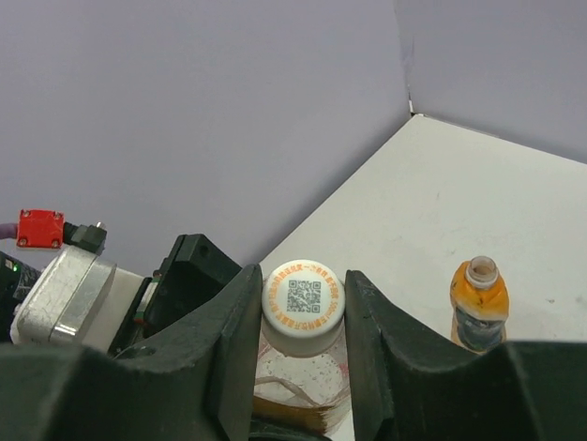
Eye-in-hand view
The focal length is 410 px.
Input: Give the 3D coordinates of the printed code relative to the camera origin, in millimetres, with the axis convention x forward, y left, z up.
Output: (138, 2, -22)
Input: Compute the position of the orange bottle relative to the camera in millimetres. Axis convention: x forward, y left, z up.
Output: (424, -175, -70)
